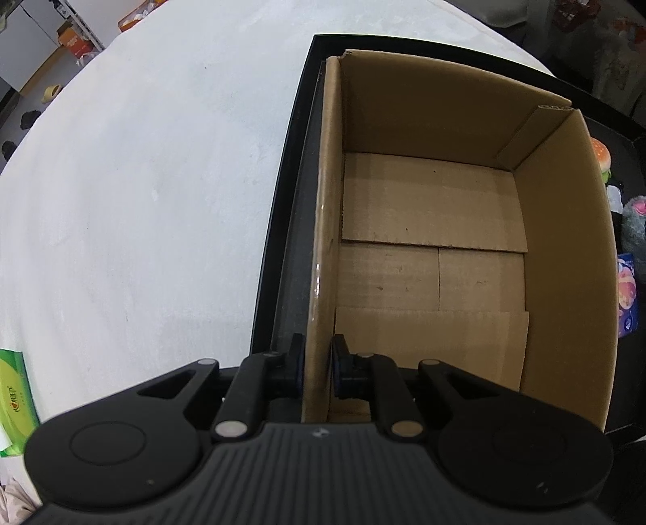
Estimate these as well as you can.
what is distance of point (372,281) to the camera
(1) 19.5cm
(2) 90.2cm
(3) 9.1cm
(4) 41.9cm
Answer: 1
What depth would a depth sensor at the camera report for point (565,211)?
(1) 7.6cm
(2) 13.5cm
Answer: 2
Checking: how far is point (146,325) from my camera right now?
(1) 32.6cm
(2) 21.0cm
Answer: 2
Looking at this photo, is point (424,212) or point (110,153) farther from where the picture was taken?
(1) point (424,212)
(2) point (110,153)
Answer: 2
